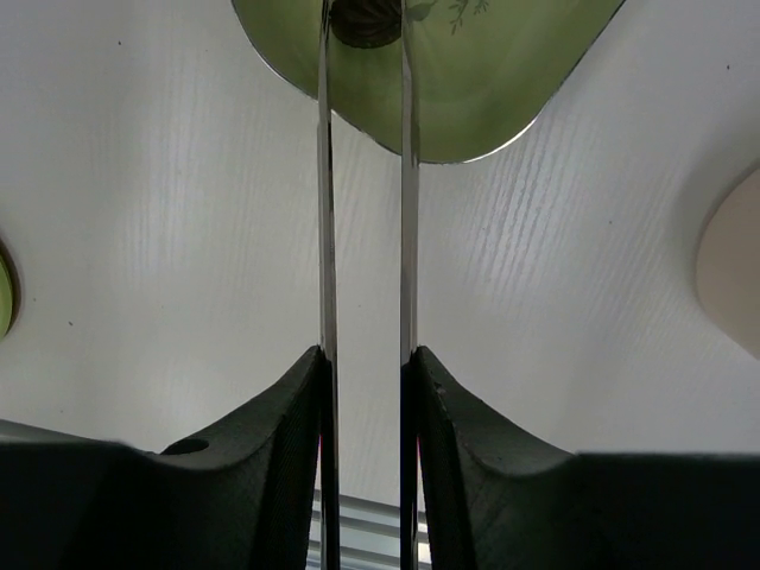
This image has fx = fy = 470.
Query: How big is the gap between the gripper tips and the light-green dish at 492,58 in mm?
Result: 152
